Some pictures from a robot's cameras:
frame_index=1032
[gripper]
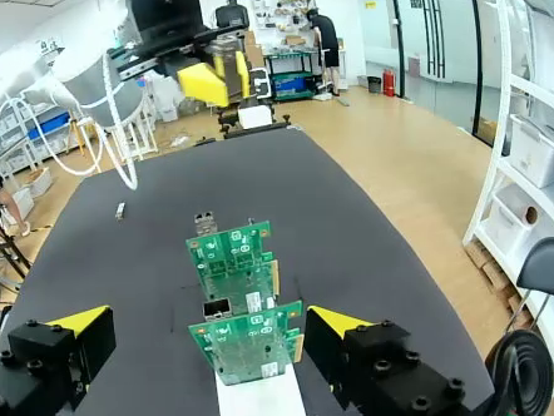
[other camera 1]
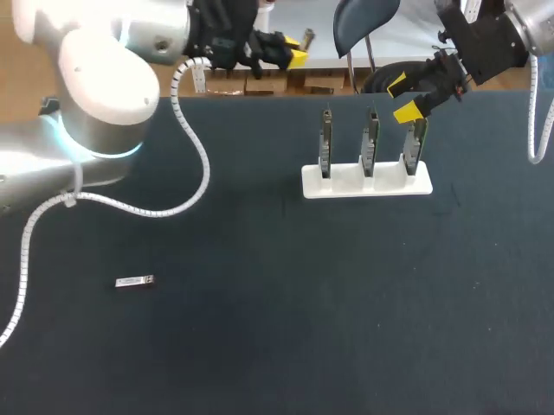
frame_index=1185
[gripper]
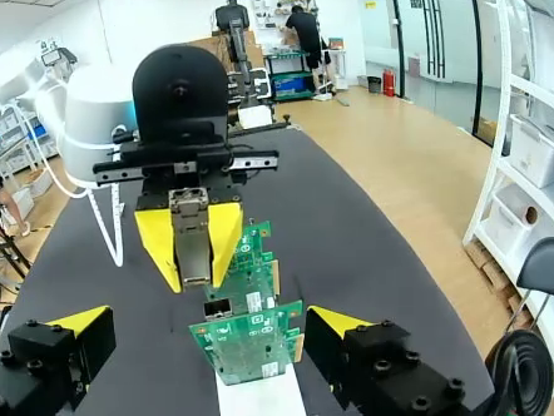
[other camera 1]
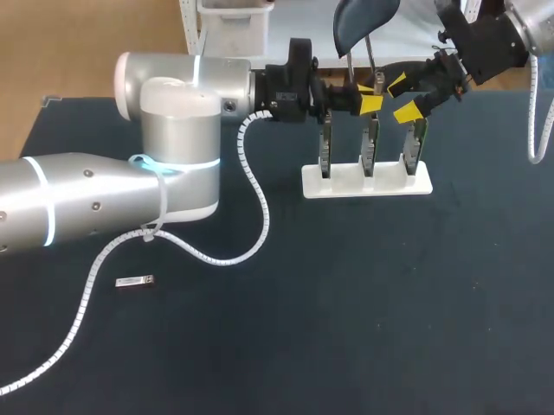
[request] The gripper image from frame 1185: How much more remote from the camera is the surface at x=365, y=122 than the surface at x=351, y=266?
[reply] Approx. 2.53 m
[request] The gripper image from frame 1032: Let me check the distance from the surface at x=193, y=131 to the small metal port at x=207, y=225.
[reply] Approx. 3.07 m
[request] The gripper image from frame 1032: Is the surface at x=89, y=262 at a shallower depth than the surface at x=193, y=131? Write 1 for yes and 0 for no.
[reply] 1
